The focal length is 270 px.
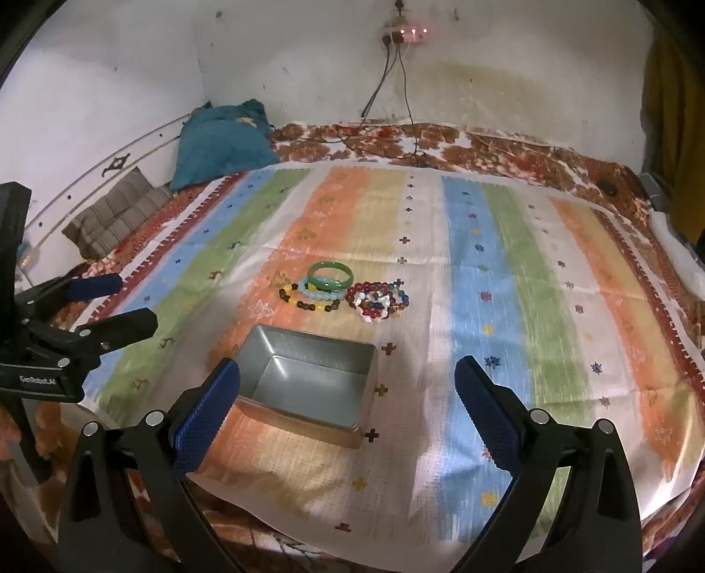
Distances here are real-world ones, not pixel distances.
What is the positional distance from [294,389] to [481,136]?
100.3 cm

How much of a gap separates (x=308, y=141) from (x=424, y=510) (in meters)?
1.069

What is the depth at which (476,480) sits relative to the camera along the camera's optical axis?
0.200 m

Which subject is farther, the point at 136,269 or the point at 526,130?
the point at 526,130

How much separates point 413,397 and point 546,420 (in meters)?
0.232

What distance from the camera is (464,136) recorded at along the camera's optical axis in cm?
80.7

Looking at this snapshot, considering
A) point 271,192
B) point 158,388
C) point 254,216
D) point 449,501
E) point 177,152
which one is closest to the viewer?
point 449,501

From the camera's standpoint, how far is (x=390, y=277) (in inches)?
16.54

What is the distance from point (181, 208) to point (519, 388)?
2.957 feet

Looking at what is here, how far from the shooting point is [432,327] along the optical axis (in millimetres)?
345

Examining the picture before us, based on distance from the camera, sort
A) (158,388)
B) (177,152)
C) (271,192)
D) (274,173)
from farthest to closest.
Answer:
(177,152) → (274,173) → (271,192) → (158,388)

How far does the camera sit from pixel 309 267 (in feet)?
1.474

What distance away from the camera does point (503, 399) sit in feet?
0.251

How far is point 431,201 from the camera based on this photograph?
0.581 m

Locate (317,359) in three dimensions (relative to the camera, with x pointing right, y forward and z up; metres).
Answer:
(-0.039, 0.307, -0.083)

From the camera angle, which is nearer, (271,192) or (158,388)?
(158,388)

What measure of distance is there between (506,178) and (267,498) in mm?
912

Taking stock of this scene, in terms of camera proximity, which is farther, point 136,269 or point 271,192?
point 271,192

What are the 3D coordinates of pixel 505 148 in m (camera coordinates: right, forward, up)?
(0.543, 0.754, 0.493)

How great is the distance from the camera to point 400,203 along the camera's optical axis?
578 mm

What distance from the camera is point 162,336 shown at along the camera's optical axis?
0.352 metres

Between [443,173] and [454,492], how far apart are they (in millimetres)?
745

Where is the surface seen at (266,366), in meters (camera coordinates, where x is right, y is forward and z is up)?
(-0.104, 0.313, -0.097)
